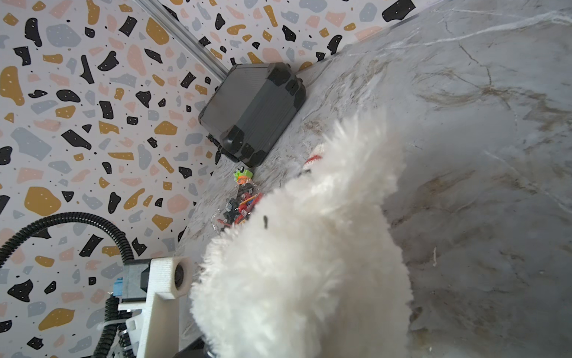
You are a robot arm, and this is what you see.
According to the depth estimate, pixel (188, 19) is seventy-two centimetres from the camera.
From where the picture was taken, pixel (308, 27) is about sixty-one centimetres away.
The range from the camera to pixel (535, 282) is twenty centimetres.
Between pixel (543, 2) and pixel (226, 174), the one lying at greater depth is pixel (226, 174).
